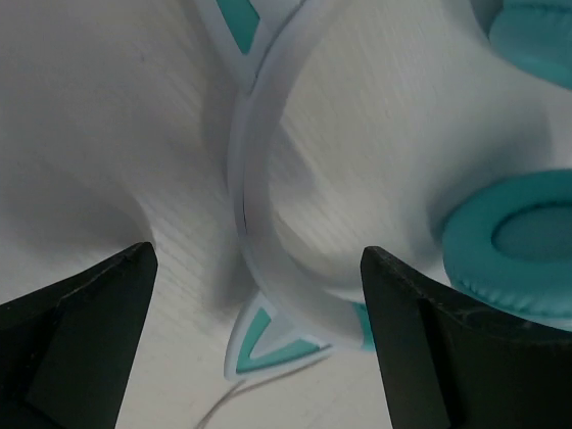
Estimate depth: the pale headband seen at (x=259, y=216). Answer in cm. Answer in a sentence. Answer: It's roughly 15.4 centimetres from the lens.
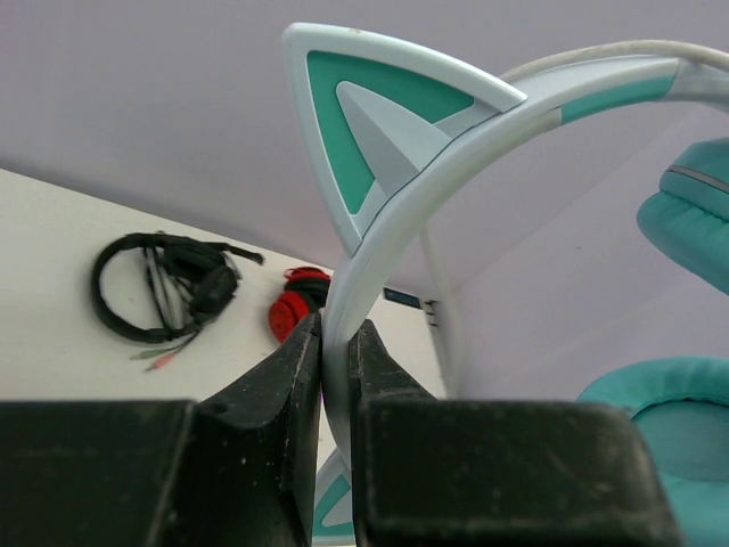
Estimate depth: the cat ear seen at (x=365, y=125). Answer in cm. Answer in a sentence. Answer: It's roughly 10.4 centimetres from the lens.
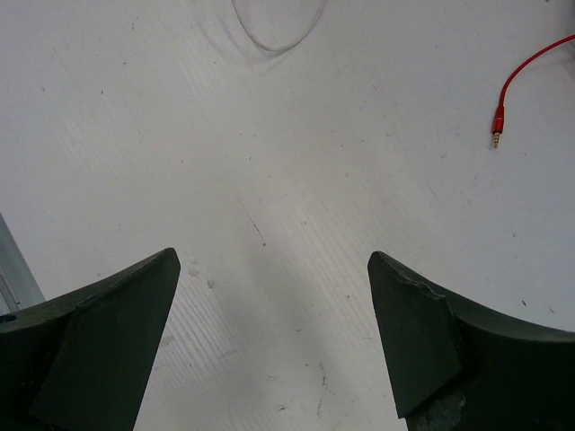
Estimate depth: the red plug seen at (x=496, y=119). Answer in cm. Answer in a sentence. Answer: It's roughly 28.3 centimetres from the lens.
